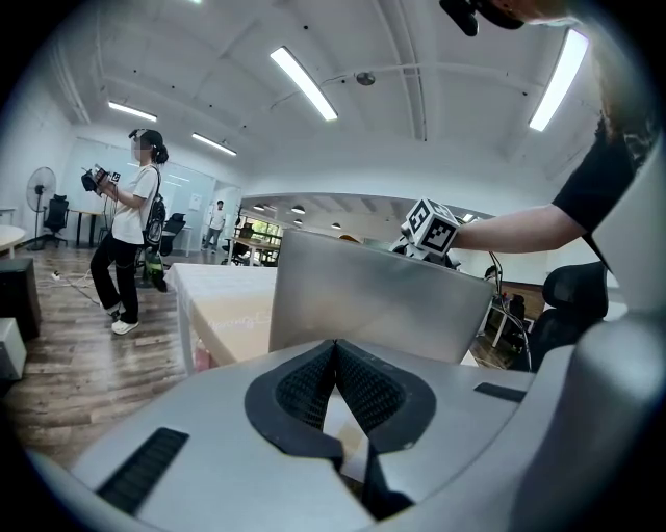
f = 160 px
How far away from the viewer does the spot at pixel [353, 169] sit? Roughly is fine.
11 ft
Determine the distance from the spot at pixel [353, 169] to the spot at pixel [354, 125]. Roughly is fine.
4 ft
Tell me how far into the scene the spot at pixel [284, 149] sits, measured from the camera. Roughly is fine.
15 ft
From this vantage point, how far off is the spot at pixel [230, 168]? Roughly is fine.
16 ft
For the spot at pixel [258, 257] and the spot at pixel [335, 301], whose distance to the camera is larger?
The spot at pixel [258, 257]
